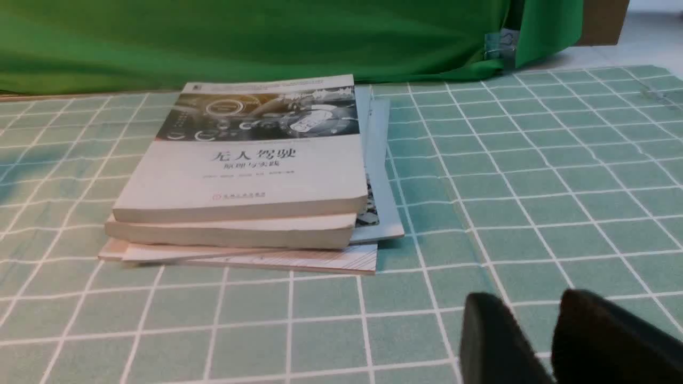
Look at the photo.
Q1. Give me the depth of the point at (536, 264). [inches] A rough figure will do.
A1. 14in

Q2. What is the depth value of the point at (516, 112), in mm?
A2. 558mm

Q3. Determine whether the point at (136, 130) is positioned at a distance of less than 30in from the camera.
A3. Yes

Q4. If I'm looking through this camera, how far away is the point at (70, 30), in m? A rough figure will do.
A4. 0.64m

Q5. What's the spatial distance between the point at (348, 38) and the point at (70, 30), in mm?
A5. 367mm

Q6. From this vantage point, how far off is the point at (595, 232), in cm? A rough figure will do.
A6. 38cm

